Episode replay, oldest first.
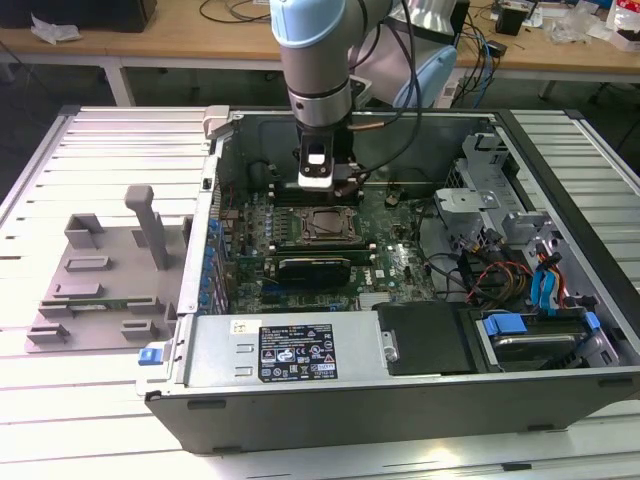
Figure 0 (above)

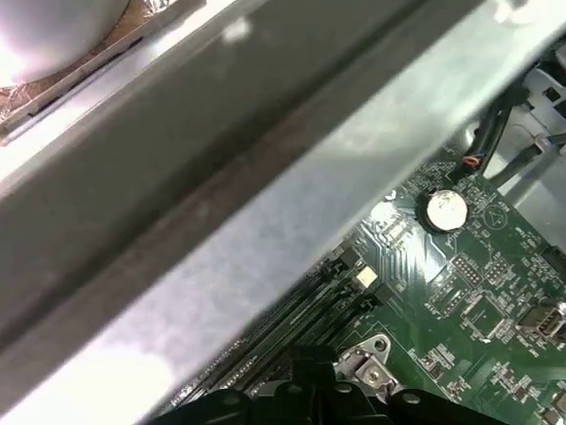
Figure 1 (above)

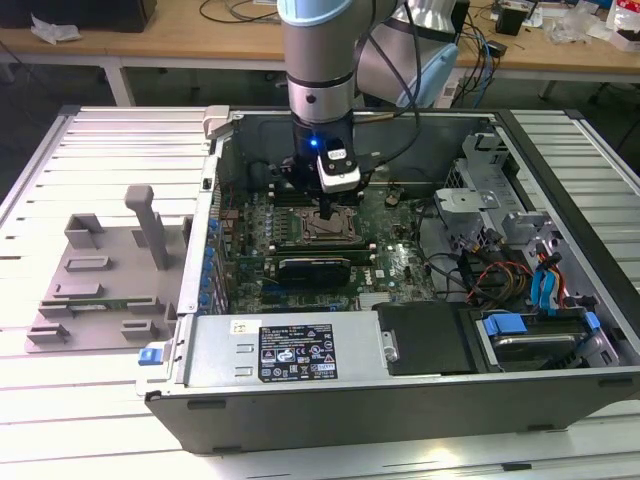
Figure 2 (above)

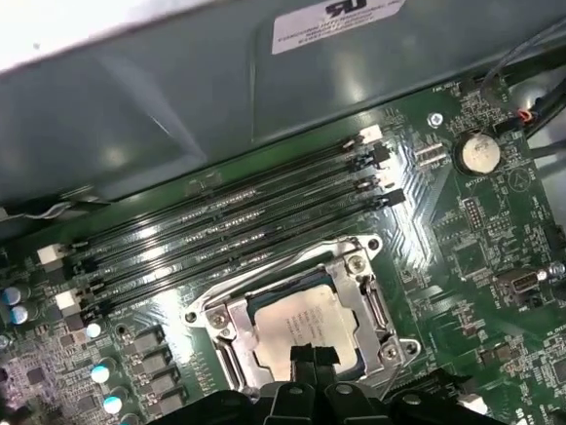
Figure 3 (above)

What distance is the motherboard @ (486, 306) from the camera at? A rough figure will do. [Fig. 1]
About 18 cm

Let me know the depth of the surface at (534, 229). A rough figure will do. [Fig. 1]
About 19 cm

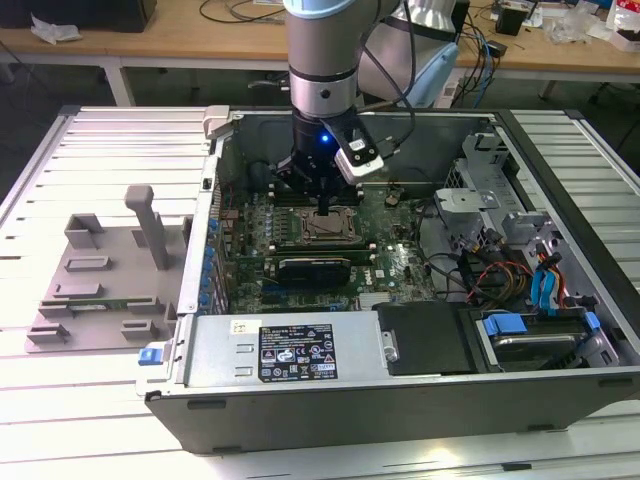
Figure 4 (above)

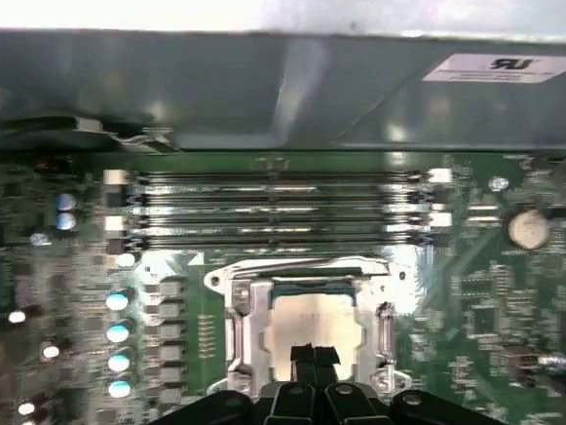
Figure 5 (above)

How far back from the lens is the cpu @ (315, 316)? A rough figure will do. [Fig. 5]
About 19 cm

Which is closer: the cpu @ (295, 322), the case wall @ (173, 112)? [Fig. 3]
The case wall

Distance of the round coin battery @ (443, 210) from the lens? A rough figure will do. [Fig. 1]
About 18 cm

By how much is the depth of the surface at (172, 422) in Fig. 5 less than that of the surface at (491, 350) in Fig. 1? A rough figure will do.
8 cm

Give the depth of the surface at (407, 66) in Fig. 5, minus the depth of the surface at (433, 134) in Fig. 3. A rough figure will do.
-11 cm

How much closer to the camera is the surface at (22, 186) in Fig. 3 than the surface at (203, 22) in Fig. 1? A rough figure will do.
10 cm

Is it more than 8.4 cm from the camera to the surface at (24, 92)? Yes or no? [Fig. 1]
Yes

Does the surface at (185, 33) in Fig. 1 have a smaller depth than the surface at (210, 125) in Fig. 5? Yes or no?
No

